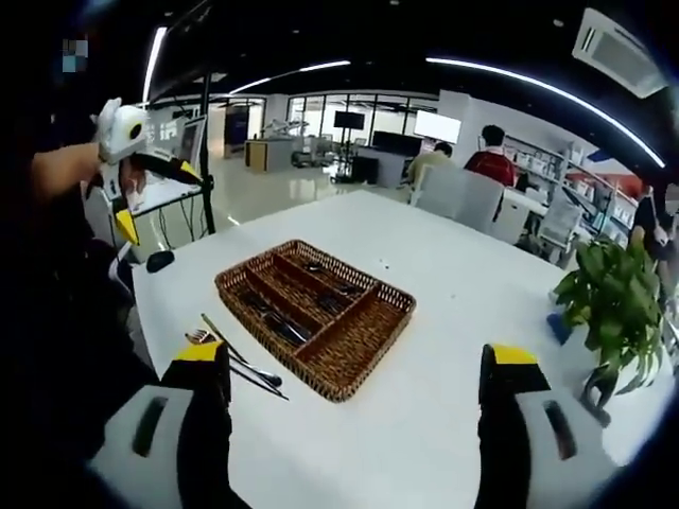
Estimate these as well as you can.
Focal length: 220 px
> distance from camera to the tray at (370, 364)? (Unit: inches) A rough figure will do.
12
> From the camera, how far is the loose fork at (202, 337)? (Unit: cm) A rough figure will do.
32
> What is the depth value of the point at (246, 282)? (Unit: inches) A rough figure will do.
19
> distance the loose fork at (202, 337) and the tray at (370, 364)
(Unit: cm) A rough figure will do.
30
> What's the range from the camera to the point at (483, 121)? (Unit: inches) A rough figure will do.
144
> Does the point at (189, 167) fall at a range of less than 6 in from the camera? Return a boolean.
False
